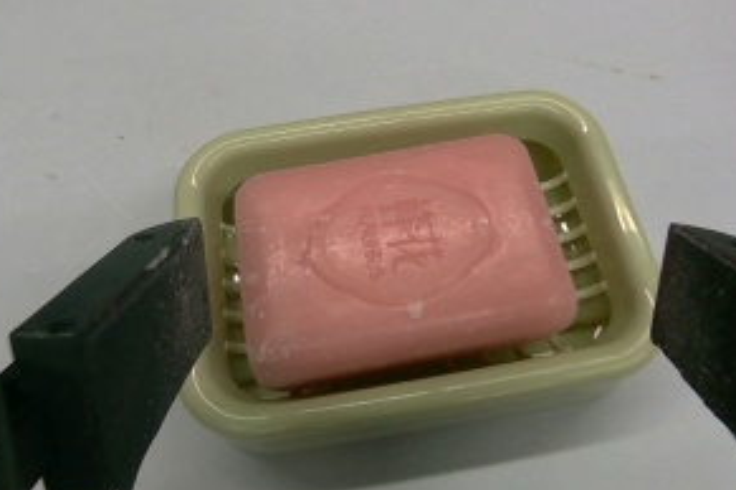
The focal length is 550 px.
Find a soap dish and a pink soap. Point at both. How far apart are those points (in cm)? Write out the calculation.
Soap dish: pixel (610, 228), depth ≈ 14.5 cm
Pink soap: pixel (398, 256), depth ≈ 12.6 cm
Gap in the image plane ≈ 5.7 cm
Depth gap = 14.5 − 12.6 = 1.9 cm
Straight-line distance = √(gap in the image plane² + depth gap²) = √(5.7² + 1.9²) = 6.0 cm
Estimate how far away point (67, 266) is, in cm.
17.4
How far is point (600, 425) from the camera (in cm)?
15.1
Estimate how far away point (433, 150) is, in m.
0.138
